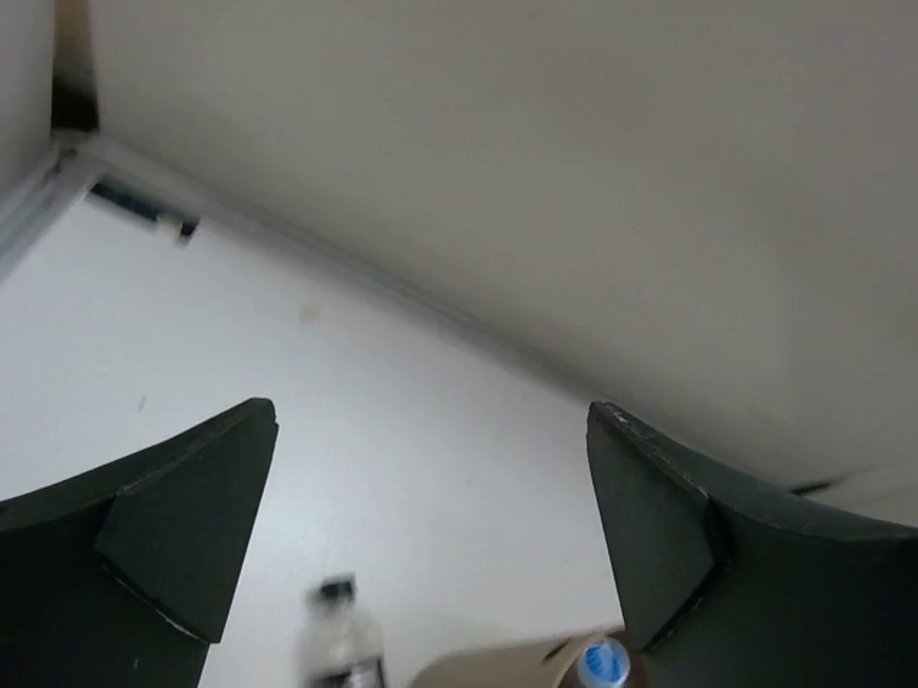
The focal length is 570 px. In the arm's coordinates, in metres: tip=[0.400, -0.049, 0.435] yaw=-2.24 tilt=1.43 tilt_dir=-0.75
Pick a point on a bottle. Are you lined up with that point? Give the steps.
Bottle: at (346, 637)
Going straight down, the gripper lands at: (202, 586)
Error right in the picture ≈ 0.114 m
Error up in the picture ≈ -0.037 m
Picture right, in the arm's axes = (cos(yaw), sin(yaw)) = (cos(-2.24), sin(-2.24)) = (-0.620, -0.784)
Picture up, in the arm's axes = (-sin(yaw), cos(yaw)) = (0.784, -0.620)
Move = error right · picture right + error up · picture up = 0.114 · (-0.620, -0.784) + (-0.037) · (0.784, -0.620) = (-0.100, -0.066) m
Target = tip + move = (0.400, -0.049) + (-0.100, -0.066) = (0.300, -0.115) m
Distance to move = √((-0.100)² + (-0.066)²) = 0.120 m
Lined up (within 0.02 m)? 0.120 ≥ 0.02, so no
